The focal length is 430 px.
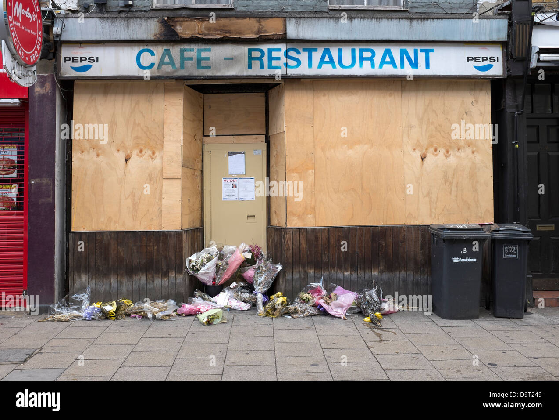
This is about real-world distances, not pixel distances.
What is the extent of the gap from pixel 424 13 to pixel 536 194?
12.1ft

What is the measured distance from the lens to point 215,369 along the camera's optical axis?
4.58m

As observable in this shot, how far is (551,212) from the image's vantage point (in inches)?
299

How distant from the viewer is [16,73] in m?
5.78

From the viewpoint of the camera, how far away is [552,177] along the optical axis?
763 cm

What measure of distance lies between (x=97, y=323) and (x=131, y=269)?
99 centimetres

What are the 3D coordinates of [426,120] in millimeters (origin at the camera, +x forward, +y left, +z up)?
(7219, -2460, 1498)

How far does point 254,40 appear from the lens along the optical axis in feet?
22.6

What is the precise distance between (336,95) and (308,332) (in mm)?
3798

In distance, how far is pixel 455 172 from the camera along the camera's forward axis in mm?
7188

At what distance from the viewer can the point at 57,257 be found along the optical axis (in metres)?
6.89

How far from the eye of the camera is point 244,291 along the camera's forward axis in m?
7.18

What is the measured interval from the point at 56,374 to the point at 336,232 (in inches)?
171

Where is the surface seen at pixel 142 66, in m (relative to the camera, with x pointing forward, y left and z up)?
(6.87, 2.18, 2.27)

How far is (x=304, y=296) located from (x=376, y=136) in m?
2.87

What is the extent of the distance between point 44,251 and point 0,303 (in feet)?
4.00

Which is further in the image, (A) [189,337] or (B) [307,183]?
(B) [307,183]

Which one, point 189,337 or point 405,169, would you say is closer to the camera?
point 189,337

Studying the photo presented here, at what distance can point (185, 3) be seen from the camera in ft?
23.5

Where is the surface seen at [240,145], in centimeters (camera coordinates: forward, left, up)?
(796, 73, 119)
